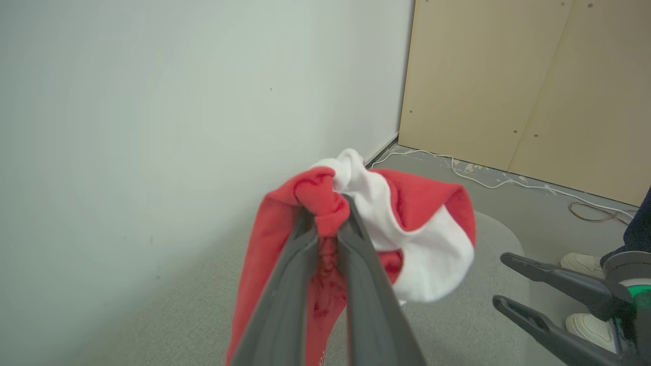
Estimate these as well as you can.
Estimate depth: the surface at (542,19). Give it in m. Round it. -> 0.88 meters
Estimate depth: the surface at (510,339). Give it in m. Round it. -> 0.32 meters
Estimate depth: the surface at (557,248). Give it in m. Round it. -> 0.86 meters
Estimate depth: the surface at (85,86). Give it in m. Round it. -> 0.33 meters
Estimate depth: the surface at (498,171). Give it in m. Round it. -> 1.29 meters
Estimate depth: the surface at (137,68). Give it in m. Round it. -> 0.38 meters
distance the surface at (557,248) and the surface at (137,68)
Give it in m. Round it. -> 1.31 meters
